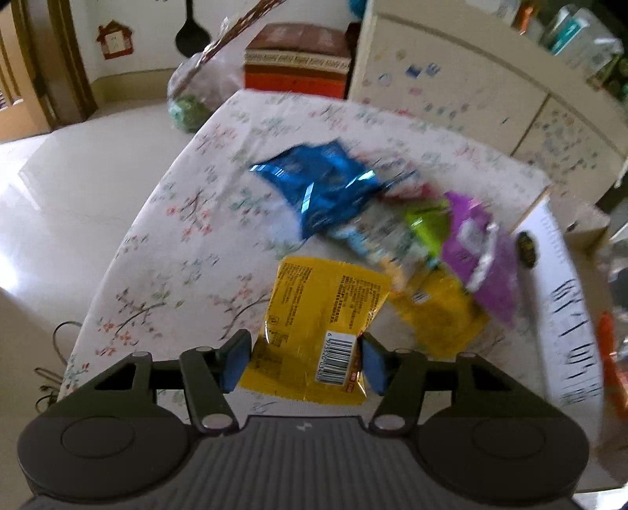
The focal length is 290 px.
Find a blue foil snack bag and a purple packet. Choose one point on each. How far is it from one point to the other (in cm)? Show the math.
Blue foil snack bag: at (328, 186), depth ≈ 21.2 cm
Purple packet: at (478, 252), depth ≈ 19.3 cm
Difference across the image ≈ 12.4 cm
Depth difference = 21.2 − 19.3 = 1.9 cm
Distance = √(difference across the image² + depth difference²) = √(12.4² + 1.9²) = 12.5 cm
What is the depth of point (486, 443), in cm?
4.7
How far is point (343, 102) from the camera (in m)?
0.35
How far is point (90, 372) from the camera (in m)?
0.17
